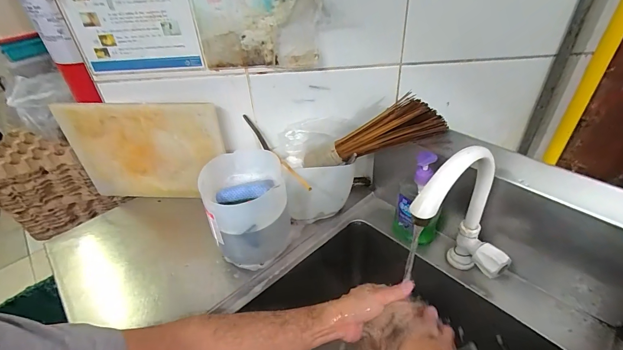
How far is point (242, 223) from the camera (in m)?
0.547
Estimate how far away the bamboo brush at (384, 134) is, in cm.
62.8
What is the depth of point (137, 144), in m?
0.708
